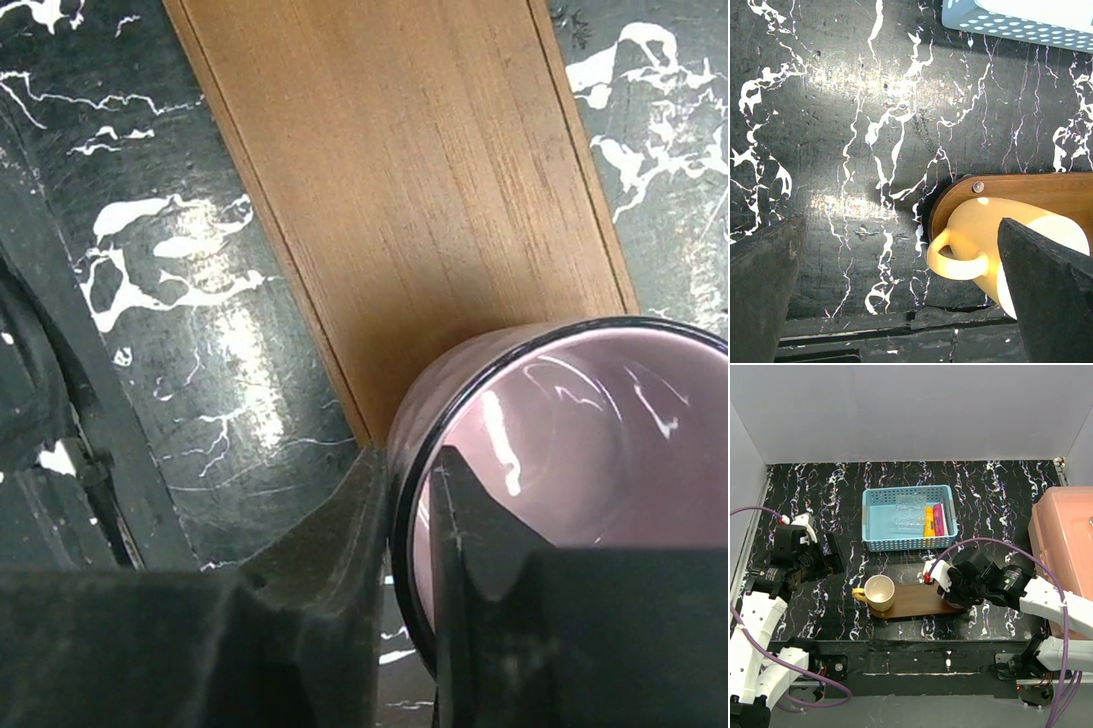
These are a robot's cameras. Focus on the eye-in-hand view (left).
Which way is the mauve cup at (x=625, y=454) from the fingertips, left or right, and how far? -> 5.9 cm to the right.
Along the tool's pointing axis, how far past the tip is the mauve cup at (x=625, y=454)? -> Around 1.7 cm.
